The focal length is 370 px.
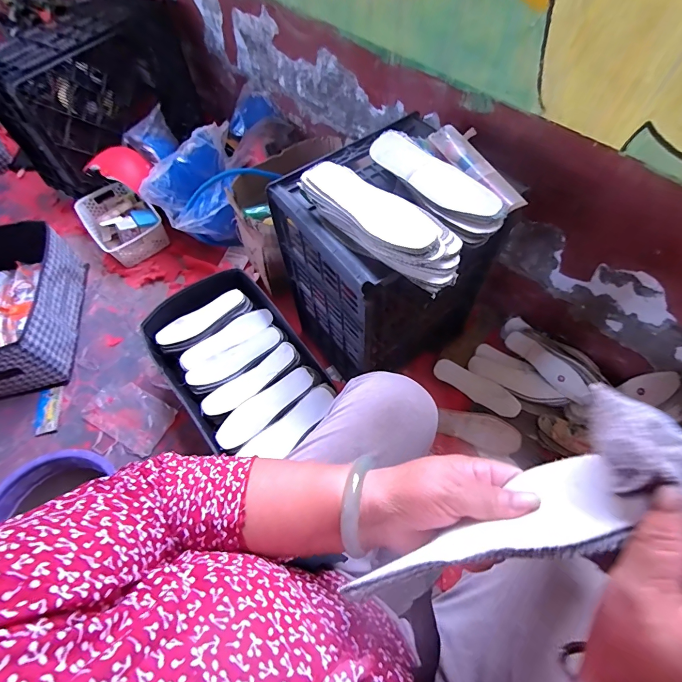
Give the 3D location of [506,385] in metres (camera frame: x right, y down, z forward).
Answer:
(0.402, 0.107, 0.906)

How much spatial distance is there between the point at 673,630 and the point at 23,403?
129.2cm

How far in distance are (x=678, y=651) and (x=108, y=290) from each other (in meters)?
1.382

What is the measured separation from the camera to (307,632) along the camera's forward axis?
24.9 cm

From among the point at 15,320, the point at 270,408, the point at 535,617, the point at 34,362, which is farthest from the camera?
the point at 15,320

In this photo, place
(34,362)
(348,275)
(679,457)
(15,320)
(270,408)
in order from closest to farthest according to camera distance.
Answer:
(679,457) < (348,275) < (270,408) < (34,362) < (15,320)

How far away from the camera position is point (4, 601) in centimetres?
17.9

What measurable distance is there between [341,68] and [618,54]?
1.974 feet

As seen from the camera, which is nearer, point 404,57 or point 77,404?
point 404,57

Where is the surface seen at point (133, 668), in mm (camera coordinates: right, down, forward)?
(-100, 159, 181)

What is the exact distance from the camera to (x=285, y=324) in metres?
0.888

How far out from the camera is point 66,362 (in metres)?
1.002

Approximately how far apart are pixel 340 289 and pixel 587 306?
0.550 metres

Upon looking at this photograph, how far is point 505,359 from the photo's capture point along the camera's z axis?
917 millimetres

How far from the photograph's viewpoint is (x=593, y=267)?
0.726 m

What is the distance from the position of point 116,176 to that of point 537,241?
46.96 inches

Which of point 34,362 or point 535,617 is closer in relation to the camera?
point 535,617

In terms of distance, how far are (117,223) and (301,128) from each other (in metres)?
0.630

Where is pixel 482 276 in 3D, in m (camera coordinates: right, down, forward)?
(0.293, -0.134, 0.775)

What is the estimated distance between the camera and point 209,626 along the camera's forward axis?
0.737 ft

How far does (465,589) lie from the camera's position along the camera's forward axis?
43.4cm

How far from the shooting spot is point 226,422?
747 millimetres
